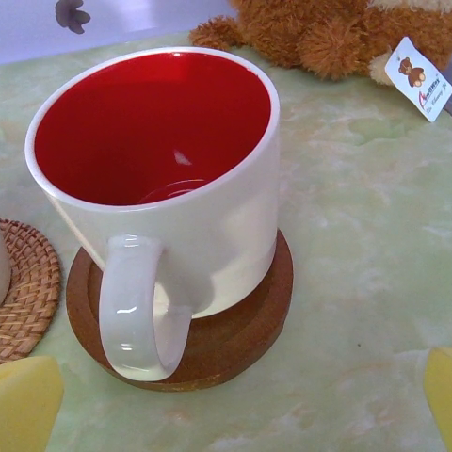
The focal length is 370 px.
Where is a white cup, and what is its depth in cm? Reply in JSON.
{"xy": [152, 151], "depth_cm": 17.2}
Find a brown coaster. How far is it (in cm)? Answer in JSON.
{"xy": [227, 341], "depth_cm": 15.5}
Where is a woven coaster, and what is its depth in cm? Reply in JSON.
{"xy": [11, 333], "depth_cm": 16.6}
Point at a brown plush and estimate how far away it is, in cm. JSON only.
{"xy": [331, 38], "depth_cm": 25.4}
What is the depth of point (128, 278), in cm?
10.1
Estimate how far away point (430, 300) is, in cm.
17.2
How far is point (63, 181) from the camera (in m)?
0.126
